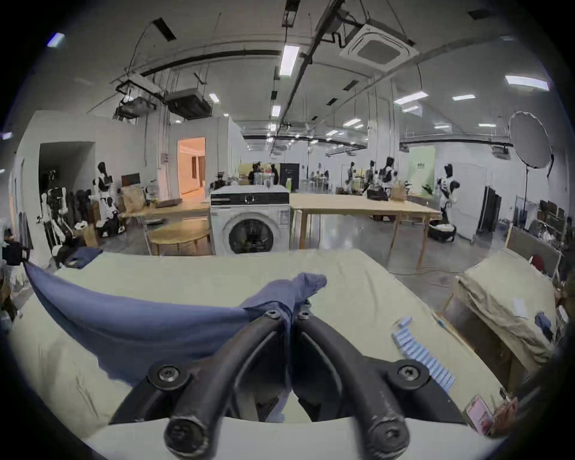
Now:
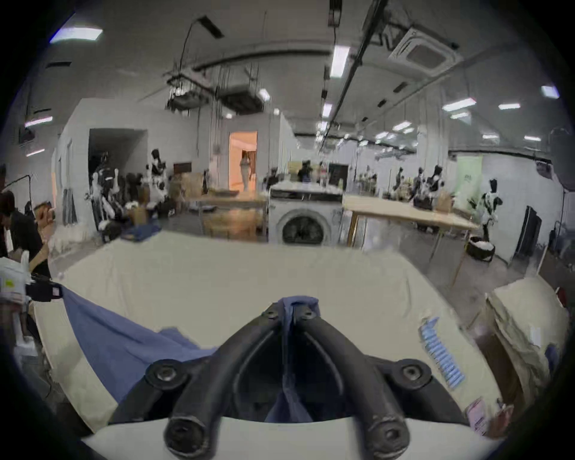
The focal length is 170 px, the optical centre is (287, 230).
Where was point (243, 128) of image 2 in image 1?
[191, 133]
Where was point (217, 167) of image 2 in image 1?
[165, 177]
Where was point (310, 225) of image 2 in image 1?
[261, 227]
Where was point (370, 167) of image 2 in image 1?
[322, 164]
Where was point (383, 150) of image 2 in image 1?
[333, 147]
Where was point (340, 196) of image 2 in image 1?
[286, 195]
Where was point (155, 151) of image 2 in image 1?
[102, 164]
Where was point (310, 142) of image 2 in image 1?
[260, 144]
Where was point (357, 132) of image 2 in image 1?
[307, 131]
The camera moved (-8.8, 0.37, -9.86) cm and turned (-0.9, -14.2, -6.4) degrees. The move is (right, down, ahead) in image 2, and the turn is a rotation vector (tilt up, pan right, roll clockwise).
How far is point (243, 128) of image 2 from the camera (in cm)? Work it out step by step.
Match in image 1: (191, 133)
Lens distortion: too large to triangulate
Depth ≈ 546.9 cm
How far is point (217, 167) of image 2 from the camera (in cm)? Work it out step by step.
Match in image 1: (165, 177)
Lens distortion: too large to triangulate
Depth ≈ 586.2 cm
